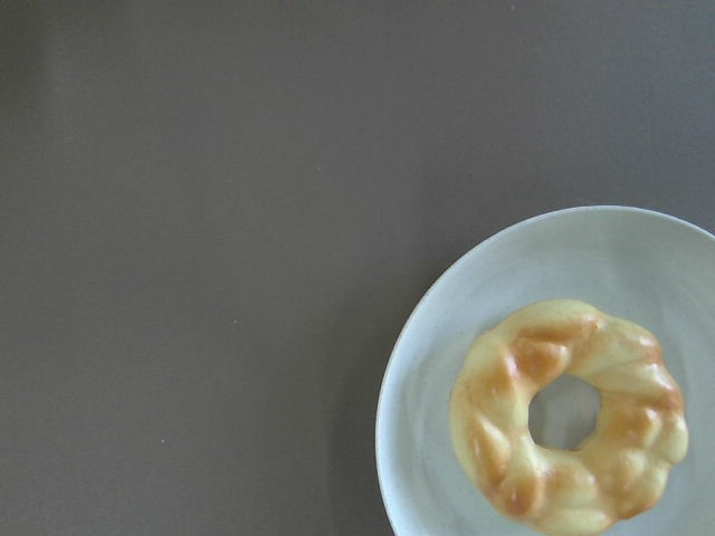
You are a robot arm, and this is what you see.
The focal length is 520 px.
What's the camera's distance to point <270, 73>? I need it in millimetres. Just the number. 249
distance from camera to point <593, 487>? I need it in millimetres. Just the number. 223
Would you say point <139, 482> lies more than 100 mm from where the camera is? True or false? True
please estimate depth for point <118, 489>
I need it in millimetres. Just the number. 243
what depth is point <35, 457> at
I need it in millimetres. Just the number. 241
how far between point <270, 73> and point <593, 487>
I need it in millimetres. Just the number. 238
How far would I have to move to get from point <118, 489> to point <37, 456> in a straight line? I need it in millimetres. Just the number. 41
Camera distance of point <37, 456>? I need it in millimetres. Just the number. 242
